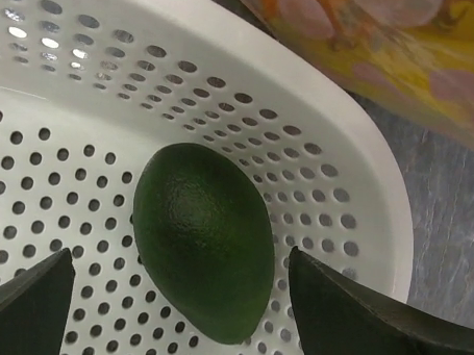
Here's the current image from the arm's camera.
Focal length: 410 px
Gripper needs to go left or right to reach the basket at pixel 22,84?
left
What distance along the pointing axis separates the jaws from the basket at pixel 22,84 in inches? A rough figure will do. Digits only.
3
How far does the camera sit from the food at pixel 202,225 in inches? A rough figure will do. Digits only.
6
